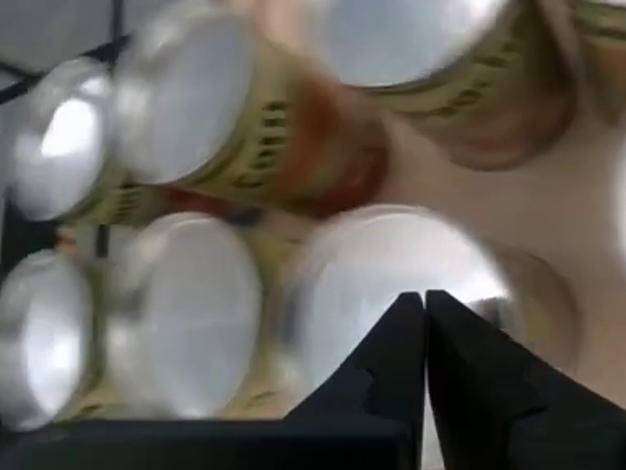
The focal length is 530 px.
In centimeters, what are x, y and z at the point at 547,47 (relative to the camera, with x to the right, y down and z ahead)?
(7.1, -5.7, 15.2)

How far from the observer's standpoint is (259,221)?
0.286 metres

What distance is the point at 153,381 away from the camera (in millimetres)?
175

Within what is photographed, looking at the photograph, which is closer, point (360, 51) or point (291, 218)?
point (360, 51)

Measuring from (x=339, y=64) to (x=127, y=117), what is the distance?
0.304 feet

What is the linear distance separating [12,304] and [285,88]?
0.143 meters

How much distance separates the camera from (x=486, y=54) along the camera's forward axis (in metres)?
0.132

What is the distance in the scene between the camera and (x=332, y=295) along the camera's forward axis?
13.4 cm

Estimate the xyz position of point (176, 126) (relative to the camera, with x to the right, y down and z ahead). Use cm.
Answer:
(-4.6, -3.7, 18.6)

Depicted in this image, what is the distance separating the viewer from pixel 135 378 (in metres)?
0.179

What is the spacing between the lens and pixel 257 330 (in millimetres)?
154

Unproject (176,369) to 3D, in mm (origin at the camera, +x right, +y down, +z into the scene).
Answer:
(-42, 42, 170)

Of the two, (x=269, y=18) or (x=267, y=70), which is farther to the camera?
(x=269, y=18)

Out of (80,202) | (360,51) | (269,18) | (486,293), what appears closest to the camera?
(486,293)

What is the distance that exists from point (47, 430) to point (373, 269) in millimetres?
97

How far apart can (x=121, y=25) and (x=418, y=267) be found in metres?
2.129

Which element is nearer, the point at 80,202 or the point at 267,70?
the point at 267,70

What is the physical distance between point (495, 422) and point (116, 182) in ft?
0.622

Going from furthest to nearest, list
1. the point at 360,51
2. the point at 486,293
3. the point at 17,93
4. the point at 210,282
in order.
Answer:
the point at 17,93 > the point at 210,282 > the point at 360,51 > the point at 486,293

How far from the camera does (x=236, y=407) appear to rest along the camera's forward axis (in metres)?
0.160

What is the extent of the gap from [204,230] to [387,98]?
0.231 feet

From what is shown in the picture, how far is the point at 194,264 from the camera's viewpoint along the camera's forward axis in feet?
0.561

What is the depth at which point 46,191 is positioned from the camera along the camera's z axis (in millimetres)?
231
